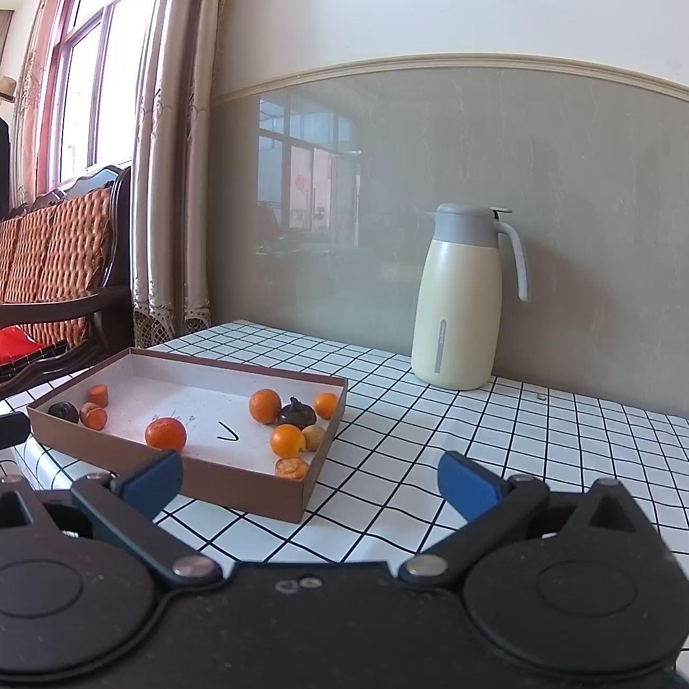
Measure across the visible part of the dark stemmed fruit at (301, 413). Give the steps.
True size ≈ 4.2 cm
Opposite edges: (280, 409), (316, 417)
Size in the image = sqrt((316 - 280)^2 + (417 - 409)^2) = 37 px
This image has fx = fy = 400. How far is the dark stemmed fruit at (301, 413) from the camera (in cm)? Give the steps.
Distance = focal length * true size / size in the image = 400 * 4.2 / 37 = 45.4 cm
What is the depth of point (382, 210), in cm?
69.2
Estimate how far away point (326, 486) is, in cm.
36.6
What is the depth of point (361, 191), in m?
0.703
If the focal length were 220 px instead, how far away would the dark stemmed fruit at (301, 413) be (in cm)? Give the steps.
Distance = focal length * true size / size in the image = 220 * 4.2 / 37 = 25.0 cm
